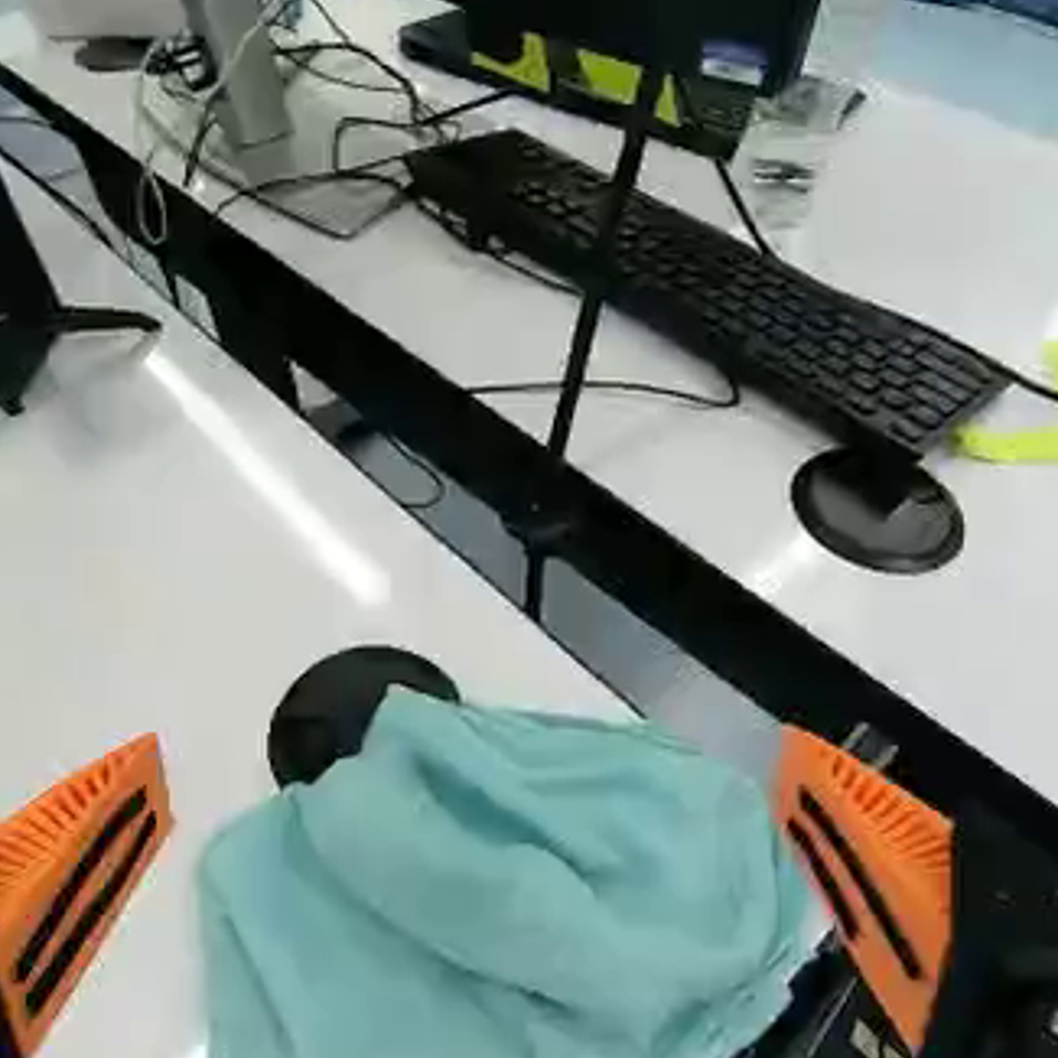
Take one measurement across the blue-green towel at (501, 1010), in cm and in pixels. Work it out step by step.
Real size: about 19.9 cm
Edges: (209, 1010), (776, 1010)
Size in the image = 776 - 209 = 567 px
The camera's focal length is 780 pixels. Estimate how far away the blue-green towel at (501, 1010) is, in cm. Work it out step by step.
Depth = focal length * real size / size in the image = 780 * 19.9 / 567 = 27.4 cm
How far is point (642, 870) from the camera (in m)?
0.279
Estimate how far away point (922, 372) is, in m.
0.457
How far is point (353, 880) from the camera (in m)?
0.276
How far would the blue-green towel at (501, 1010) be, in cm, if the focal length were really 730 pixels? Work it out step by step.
Depth = focal length * real size / size in the image = 730 * 19.9 / 567 = 25.6 cm
